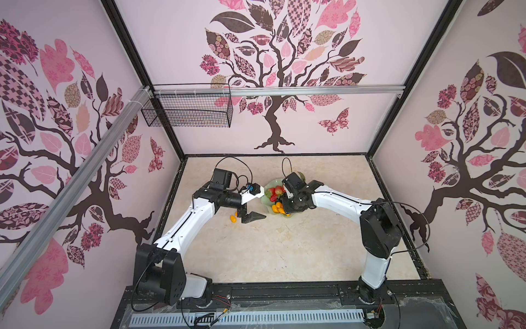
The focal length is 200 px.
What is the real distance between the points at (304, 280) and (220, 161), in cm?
57.7
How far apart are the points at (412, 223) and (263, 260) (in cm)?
72.3
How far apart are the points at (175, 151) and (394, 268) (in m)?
1.259
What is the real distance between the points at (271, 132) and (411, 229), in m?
0.865
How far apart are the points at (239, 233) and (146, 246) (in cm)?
52.1
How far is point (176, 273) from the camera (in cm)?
42.4
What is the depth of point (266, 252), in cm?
86.8
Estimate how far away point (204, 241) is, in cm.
90.1
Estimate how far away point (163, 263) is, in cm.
40.8
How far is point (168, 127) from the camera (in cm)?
106.6
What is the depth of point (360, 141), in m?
1.237
